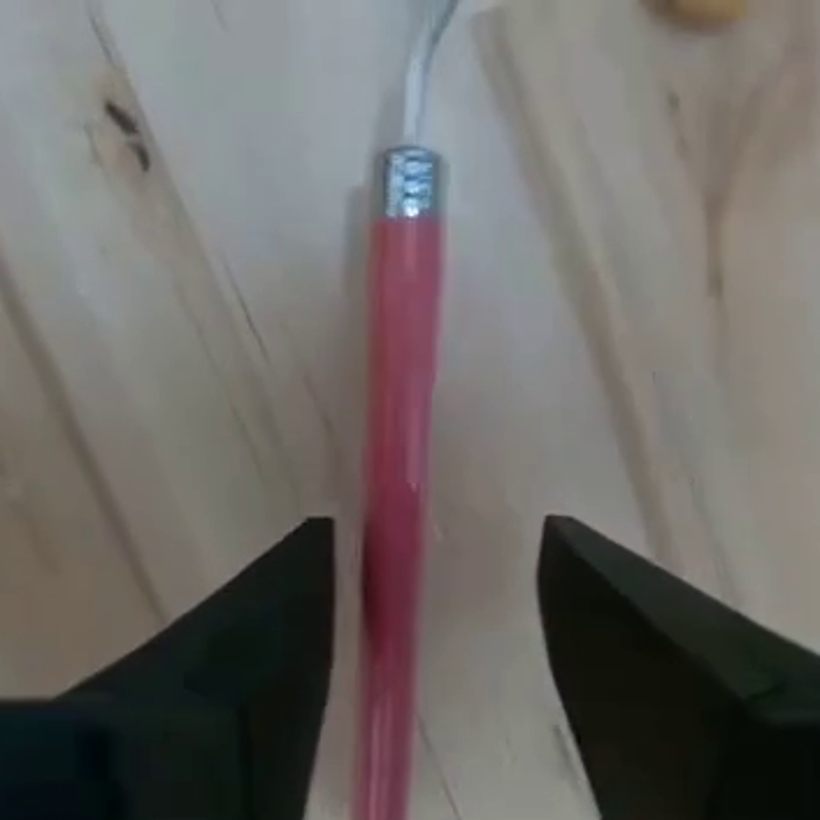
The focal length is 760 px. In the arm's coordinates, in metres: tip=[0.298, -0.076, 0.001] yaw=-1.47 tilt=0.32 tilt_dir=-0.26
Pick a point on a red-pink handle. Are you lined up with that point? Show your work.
Red-pink handle: at (400, 465)
Spot straight below the gripper: (432, 543)
Error right in the image ≈ -0.006 m
Error up in the image ≈ 0.012 m
Image right, in the arm's axes = (cos(yaw), sin(yaw)) = (cos(-1.47), sin(-1.47)) = (0.101, -0.995)
Image up, in the arm's axes = (-sin(yaw), cos(yaw)) = (0.995, 0.101)
Move = error right · image right + error up · image up = -0.006 · (0.101, -0.995) + 0.012 · (0.995, 0.101) = (0.011, 0.007) m
New position = tip + move = (0.298, -0.076) + (0.011, 0.007) = (0.309, -0.069) m
Distance to move = √(0.011² + 0.007²) = 0.013 m
Lined up (within 0.02 m)? 0.013 < 0.02, so yes
